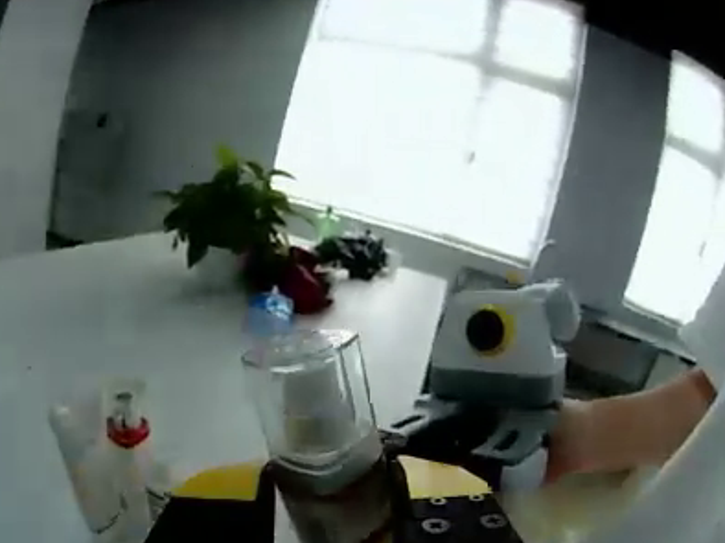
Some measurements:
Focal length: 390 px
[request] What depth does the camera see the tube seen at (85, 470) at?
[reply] It's about 22.6 cm away.
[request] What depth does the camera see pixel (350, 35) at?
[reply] It's about 217.3 cm away.
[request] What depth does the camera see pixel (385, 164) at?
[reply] It's about 229.6 cm away.
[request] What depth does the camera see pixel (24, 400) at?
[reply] It's about 38.4 cm away.
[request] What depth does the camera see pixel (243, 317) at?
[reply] It's about 90.3 cm away.
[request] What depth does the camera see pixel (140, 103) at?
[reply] It's about 248.0 cm away.
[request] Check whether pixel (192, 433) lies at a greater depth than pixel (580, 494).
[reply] no
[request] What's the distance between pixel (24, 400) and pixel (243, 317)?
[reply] approx 56.2 cm
